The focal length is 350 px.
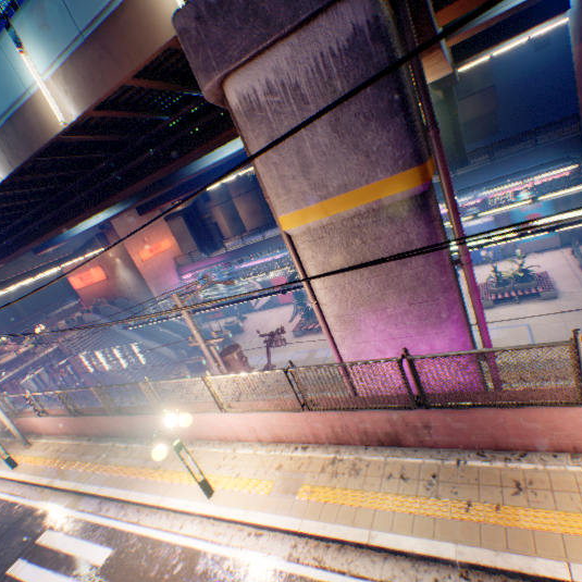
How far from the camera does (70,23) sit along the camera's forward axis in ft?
27.7

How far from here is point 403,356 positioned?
20.7 ft

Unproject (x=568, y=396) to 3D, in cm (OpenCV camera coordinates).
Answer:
(426, 162, 518)

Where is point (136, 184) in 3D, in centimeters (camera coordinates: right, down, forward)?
(-630, -436, 1454)

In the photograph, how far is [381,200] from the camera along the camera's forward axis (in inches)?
261

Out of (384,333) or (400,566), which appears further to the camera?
(384,333)

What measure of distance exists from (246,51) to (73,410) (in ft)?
42.6

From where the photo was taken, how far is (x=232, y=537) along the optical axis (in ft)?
23.3

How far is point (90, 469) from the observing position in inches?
445

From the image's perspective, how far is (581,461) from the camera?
5443 millimetres

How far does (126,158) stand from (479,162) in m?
30.0

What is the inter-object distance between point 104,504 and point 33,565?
183 centimetres

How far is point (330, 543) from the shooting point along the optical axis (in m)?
6.16

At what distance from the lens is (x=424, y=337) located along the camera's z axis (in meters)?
7.61

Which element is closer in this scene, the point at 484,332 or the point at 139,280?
the point at 484,332

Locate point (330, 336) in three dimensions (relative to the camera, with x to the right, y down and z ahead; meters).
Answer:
(1.06, 1.22, 9.20)

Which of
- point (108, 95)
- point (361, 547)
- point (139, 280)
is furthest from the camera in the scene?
point (139, 280)

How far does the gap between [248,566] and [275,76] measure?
9.04m

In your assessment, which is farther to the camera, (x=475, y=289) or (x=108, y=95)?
(x=108, y=95)

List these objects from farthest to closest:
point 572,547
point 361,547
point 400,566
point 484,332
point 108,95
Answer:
1. point 108,95
2. point 484,332
3. point 361,547
4. point 400,566
5. point 572,547

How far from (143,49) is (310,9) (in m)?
4.45

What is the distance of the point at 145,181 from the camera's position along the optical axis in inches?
577

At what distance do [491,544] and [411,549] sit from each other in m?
1.16
